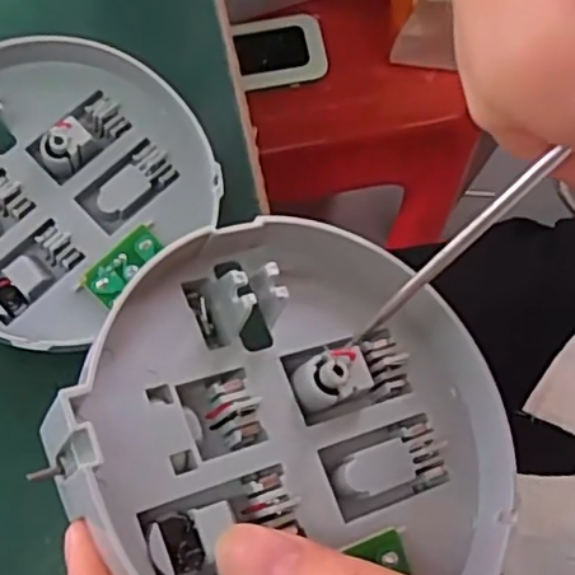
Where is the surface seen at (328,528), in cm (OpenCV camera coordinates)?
(1.0, 5.6, 16.7)

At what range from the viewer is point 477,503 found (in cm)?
18.6

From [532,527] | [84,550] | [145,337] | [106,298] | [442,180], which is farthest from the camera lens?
[442,180]

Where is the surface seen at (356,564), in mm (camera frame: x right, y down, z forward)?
(14, 55, 142)

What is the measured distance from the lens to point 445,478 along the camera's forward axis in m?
0.186

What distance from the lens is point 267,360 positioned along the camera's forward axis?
0.177m

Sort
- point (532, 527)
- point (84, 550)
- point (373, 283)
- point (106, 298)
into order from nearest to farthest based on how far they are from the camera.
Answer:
point (84, 550), point (373, 283), point (106, 298), point (532, 527)

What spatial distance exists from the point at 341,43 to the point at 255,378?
508mm

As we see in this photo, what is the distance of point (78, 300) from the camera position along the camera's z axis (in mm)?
242

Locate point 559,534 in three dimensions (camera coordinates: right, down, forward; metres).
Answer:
(0.120, 0.110, 0.330)

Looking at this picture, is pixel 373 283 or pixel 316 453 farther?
pixel 373 283

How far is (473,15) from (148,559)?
11.7cm

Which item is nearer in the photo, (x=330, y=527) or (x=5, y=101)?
(x=330, y=527)

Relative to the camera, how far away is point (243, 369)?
17.3 centimetres

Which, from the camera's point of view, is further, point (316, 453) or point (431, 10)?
point (431, 10)

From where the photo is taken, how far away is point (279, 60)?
61.5cm

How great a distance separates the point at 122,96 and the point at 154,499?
0.537 feet

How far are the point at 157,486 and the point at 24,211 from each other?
13.4cm

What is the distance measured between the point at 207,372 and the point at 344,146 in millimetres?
489

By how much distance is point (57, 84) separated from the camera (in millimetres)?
265

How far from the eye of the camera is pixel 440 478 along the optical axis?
0.186m

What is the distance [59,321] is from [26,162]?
5.7 cm

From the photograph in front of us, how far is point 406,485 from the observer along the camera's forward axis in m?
0.179
